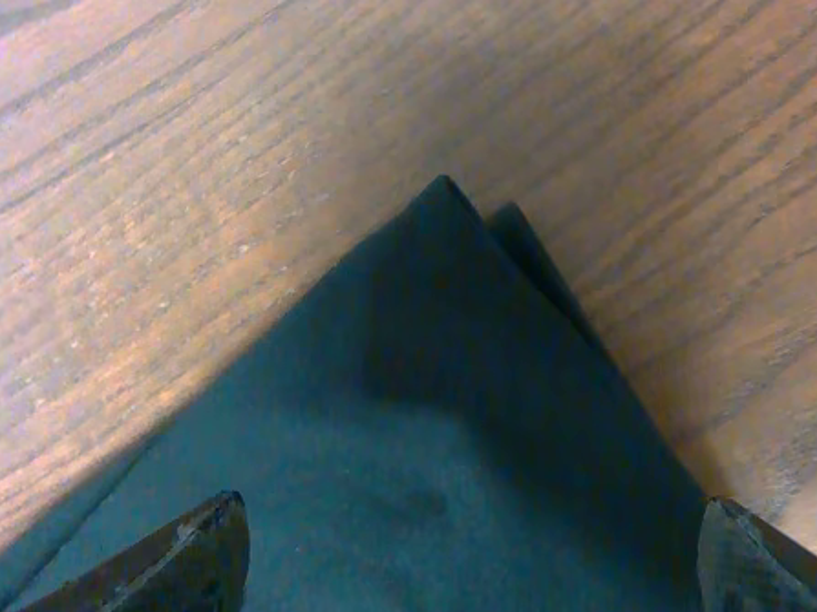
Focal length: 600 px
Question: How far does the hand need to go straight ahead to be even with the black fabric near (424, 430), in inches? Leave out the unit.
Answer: 2.0

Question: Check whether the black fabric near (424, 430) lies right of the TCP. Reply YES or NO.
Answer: NO

